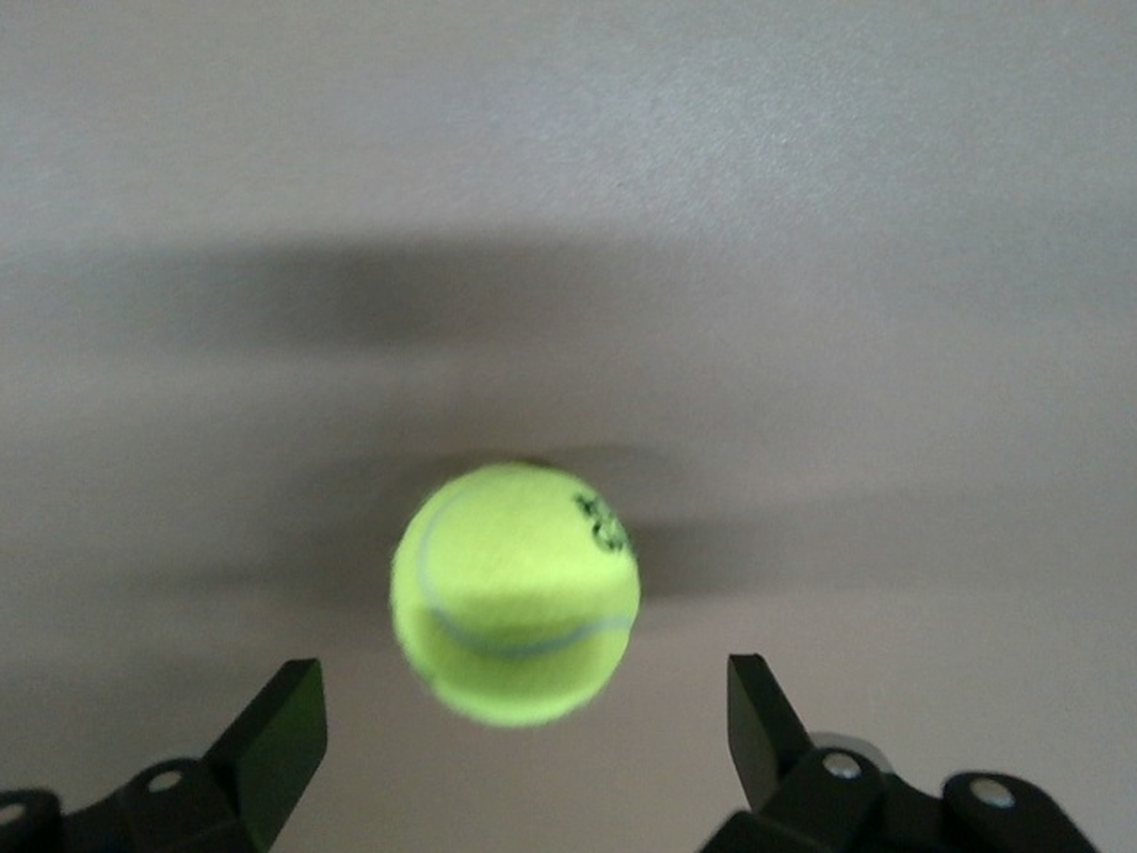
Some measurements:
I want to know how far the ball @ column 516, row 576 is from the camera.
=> 173 mm
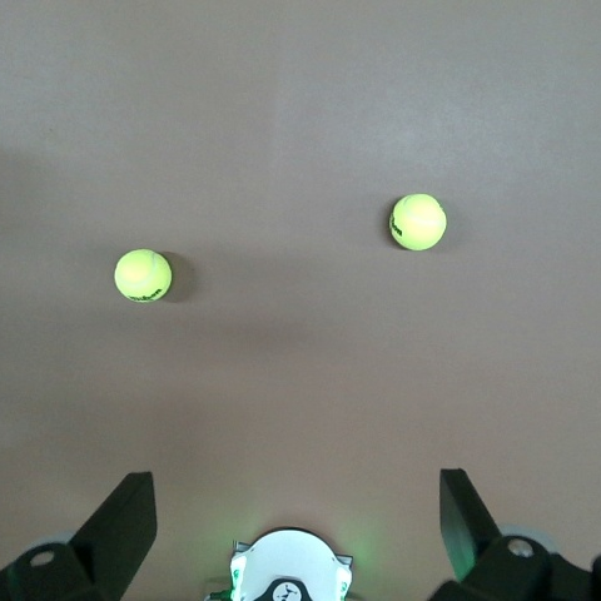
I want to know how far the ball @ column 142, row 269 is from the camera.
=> 590 mm
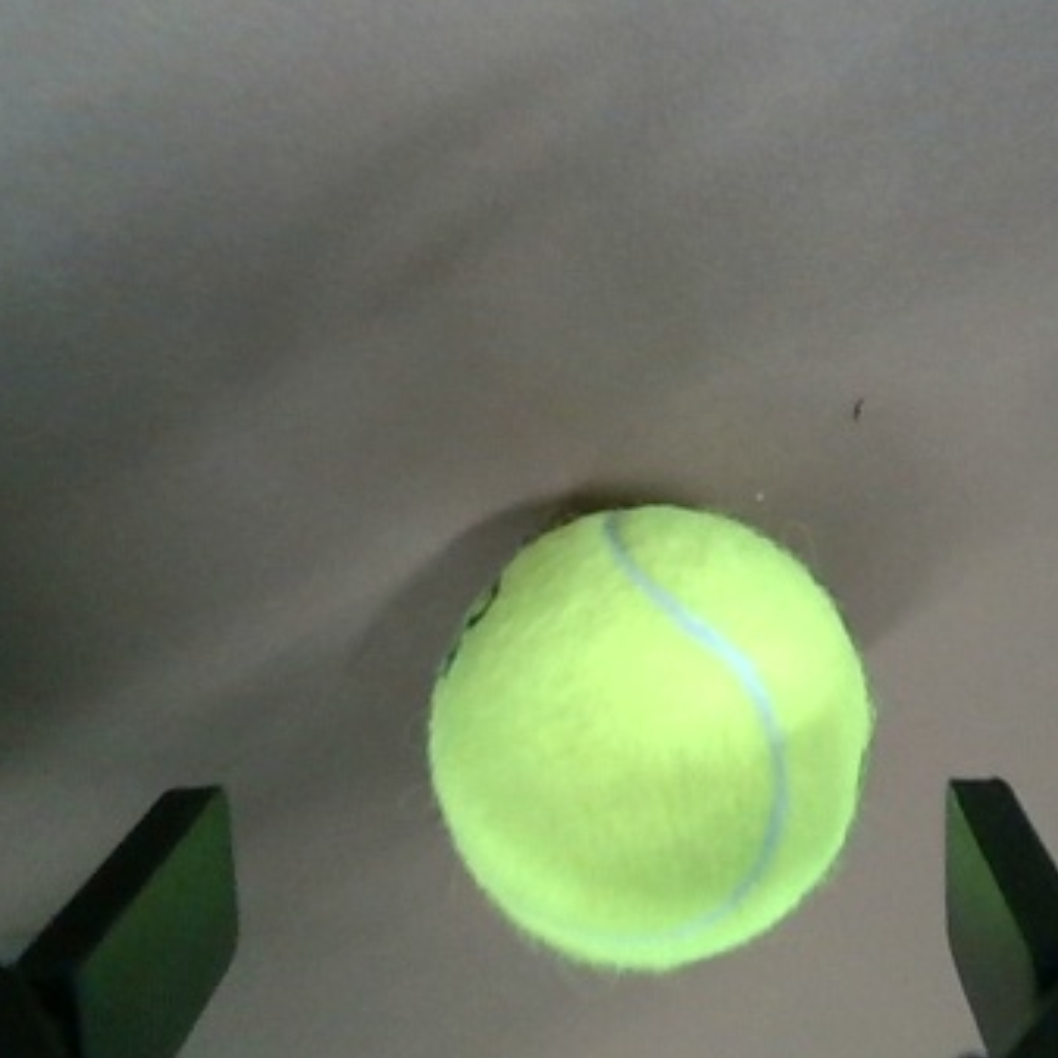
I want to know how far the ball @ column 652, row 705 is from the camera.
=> 164 mm
